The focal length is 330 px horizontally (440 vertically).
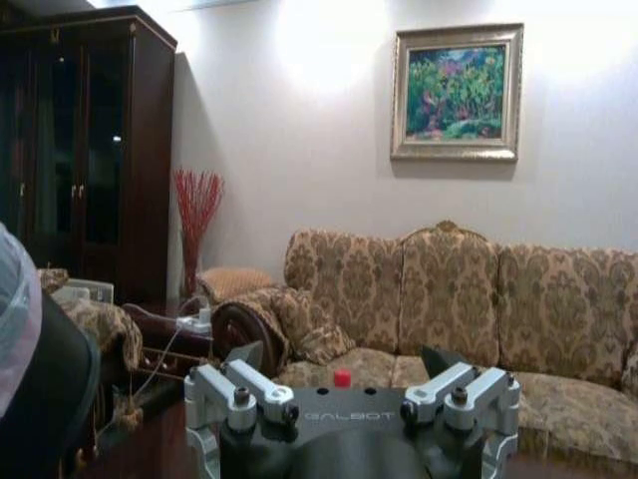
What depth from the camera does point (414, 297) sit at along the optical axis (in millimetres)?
1832

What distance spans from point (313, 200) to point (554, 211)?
4.968 ft

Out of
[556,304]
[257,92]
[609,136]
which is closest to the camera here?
[556,304]

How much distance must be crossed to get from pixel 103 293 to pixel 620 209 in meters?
3.106

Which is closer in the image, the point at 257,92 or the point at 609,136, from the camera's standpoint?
the point at 609,136

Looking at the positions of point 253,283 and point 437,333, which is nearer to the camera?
point 437,333

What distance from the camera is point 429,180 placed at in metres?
2.130

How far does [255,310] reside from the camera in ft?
4.841

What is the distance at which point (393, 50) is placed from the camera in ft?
7.156

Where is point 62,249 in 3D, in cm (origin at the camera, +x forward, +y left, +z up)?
(242.4, 196.8, -2.5)

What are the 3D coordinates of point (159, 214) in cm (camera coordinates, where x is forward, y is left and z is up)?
(253.3, 128.6, 18.5)

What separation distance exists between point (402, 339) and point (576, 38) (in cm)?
168.5

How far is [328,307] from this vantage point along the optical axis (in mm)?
1929

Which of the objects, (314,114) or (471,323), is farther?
(314,114)

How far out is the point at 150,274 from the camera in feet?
8.124

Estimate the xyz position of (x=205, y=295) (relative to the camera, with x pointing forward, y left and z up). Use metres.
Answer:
(1.989, 0.719, -0.232)

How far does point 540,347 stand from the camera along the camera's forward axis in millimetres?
1598

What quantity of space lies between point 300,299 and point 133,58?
1797 mm

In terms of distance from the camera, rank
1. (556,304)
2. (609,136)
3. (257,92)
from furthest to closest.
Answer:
(257,92), (609,136), (556,304)

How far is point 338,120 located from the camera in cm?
228.4

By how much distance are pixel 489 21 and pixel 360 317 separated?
1.609 m

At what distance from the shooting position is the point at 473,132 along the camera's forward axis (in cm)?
206.5

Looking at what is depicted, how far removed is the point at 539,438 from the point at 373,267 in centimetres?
101.9
